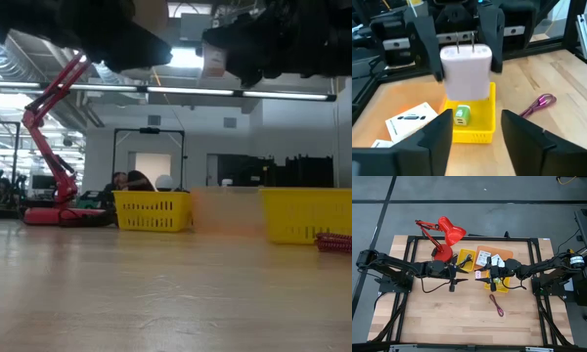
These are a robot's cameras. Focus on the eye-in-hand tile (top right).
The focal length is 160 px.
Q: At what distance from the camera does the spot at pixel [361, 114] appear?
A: About 47 cm
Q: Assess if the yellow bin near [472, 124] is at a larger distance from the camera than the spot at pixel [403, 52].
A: Yes
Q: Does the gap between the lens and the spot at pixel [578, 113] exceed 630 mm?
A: No
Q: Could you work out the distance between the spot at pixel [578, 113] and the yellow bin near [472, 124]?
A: About 23 cm
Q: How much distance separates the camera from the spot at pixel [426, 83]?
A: About 43 cm
